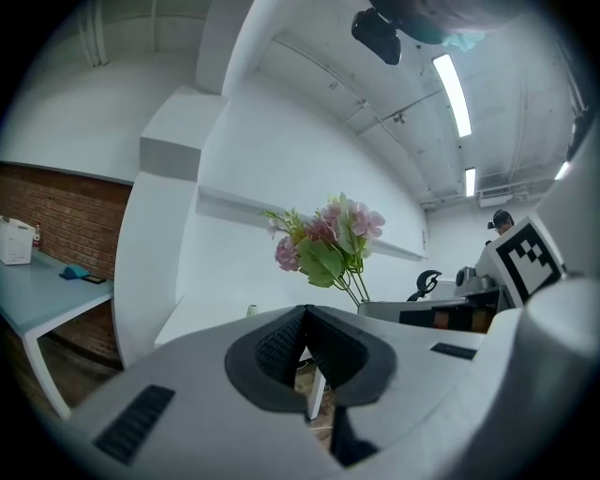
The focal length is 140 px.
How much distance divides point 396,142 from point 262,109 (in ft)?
6.97

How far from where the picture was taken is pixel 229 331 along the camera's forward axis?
0.222 feet

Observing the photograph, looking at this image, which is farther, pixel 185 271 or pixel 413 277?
pixel 413 277

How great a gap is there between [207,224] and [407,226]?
124.19 inches

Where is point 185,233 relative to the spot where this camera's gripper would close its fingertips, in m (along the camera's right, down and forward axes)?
(-0.663, -0.079, 0.558)

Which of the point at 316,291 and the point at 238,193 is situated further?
the point at 316,291

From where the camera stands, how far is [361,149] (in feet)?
5.96

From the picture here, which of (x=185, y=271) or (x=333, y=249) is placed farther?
(x=185, y=271)

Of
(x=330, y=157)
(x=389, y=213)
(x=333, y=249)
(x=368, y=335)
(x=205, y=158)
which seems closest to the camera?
(x=368, y=335)

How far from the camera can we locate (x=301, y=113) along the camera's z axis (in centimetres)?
126.9

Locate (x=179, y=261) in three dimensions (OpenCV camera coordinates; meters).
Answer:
(-0.655, 0.122, 0.620)

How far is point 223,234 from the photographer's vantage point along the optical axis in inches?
36.41

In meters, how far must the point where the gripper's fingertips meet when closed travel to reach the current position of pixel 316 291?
1.25

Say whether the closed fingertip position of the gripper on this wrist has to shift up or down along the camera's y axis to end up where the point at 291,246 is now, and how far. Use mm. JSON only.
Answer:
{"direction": "up", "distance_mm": 46}

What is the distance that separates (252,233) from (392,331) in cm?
106.4

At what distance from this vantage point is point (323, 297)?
1310mm

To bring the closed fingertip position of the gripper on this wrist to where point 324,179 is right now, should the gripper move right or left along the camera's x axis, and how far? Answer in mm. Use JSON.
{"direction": "right", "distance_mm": 219}

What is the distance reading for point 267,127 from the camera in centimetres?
102.7

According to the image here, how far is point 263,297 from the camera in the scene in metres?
1.01

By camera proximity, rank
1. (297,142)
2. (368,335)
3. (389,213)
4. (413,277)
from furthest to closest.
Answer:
(413,277) > (389,213) > (297,142) > (368,335)

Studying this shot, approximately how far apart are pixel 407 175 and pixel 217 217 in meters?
3.53

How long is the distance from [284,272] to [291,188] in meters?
0.67

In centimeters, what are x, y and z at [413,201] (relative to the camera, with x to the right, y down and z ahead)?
(288.4, -96.2, 300.9)

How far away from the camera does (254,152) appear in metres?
0.94

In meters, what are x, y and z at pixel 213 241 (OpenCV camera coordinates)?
(-0.605, 0.020, 0.883)

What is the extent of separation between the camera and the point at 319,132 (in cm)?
137.0

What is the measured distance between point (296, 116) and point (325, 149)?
0.47 meters
